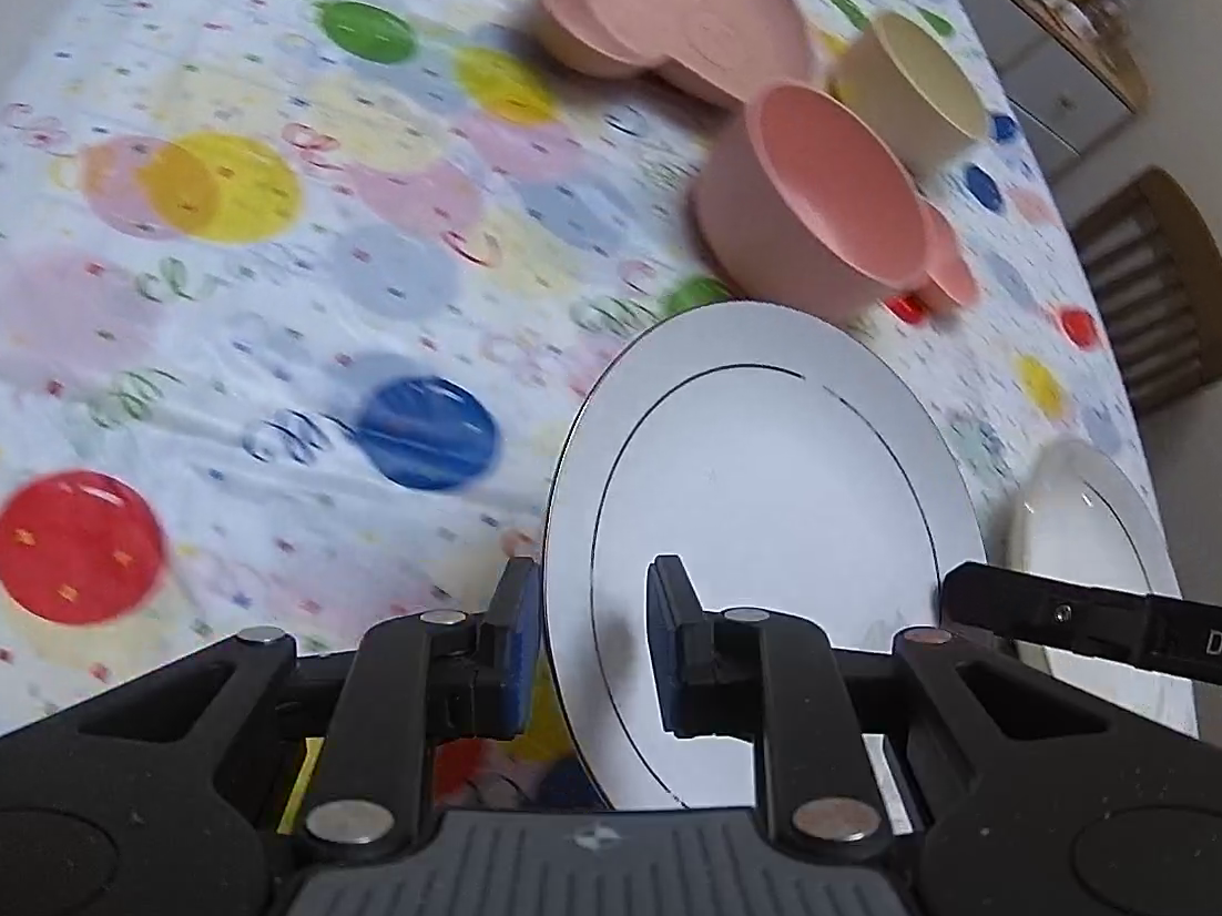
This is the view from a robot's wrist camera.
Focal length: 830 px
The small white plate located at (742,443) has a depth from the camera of 19.3 cm.
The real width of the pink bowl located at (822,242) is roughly 9.5 cm.
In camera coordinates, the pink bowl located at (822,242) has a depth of 30.8 cm.
